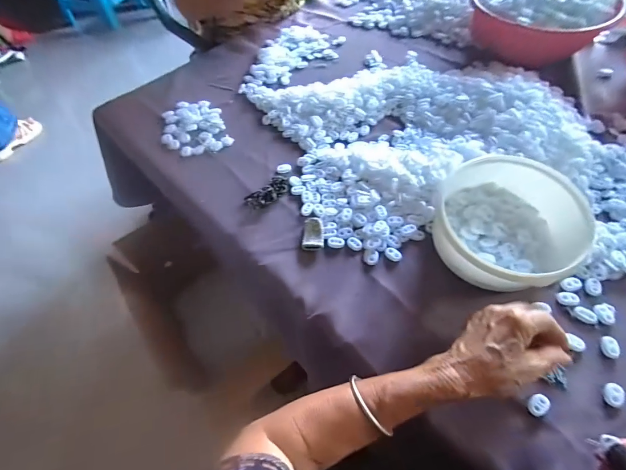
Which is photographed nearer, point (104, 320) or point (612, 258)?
point (612, 258)

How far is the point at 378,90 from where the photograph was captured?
22.65 inches

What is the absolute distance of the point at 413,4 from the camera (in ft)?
2.389

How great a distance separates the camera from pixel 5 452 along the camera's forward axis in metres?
1.118

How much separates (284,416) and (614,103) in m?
0.747

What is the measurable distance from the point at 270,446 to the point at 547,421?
0.879 ft

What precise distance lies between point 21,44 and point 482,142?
2222 mm

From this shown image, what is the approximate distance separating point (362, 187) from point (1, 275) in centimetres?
140.7

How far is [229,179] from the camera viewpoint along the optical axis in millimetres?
517

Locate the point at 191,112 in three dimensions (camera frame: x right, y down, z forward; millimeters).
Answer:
(-228, -230, 604)

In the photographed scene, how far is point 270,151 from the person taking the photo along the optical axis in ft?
1.786

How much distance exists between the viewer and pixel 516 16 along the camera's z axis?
0.541 meters

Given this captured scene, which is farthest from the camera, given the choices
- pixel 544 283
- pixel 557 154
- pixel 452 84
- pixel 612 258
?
pixel 452 84

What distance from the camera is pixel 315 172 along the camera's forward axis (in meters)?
0.510

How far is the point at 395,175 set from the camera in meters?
0.457

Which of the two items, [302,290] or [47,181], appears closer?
[302,290]

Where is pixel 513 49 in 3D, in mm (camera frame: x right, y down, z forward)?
(423, -392, 681)

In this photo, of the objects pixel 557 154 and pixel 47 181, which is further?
pixel 47 181

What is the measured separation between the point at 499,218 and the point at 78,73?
7.619ft

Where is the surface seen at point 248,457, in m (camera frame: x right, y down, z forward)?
(-0.051, 0.177, 0.256)

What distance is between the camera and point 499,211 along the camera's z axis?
409 mm

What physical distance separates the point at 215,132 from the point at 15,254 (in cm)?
113.6

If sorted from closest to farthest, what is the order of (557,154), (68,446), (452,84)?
1. (557,154)
2. (452,84)
3. (68,446)
